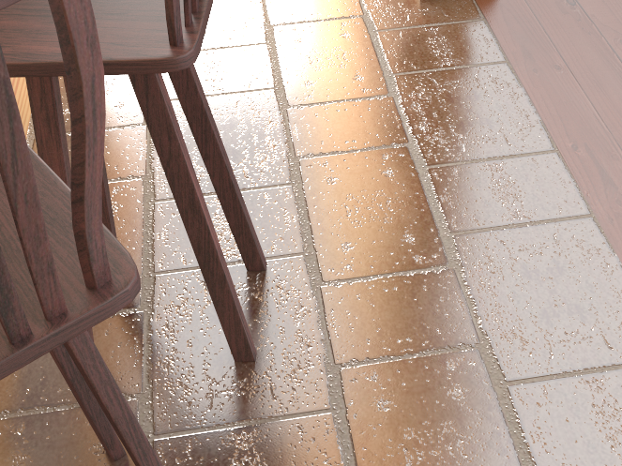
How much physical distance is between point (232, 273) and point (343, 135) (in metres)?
0.67

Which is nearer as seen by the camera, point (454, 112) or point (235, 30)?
point (454, 112)

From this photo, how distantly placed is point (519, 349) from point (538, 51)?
4.51 ft

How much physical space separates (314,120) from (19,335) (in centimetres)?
185

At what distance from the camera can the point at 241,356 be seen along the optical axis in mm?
2006

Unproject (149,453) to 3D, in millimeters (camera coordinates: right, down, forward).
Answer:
(-255, 349, 1322)

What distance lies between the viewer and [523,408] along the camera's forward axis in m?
1.87

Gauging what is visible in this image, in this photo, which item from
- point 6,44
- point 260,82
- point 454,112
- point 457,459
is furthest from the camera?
point 260,82

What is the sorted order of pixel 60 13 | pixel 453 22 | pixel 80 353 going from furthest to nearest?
1. pixel 453 22
2. pixel 80 353
3. pixel 60 13

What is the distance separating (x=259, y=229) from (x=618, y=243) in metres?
0.99

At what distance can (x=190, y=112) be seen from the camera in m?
1.84

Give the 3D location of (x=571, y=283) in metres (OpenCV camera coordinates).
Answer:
(0.68, 0.13, 2.14)

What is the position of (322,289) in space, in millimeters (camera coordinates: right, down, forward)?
(30, 148, 2177)

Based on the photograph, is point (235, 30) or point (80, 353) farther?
point (235, 30)

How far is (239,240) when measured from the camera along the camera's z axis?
7.05 ft

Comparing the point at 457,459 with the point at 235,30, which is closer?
the point at 457,459

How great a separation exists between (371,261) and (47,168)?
3.83ft

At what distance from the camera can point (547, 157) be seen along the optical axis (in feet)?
8.27

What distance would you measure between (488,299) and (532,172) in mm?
544

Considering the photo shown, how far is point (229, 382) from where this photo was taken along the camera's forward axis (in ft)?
6.49

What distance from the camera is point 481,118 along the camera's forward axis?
8.79 ft

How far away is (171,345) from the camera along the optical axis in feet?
6.79

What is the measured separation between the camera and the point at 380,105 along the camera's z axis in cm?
276
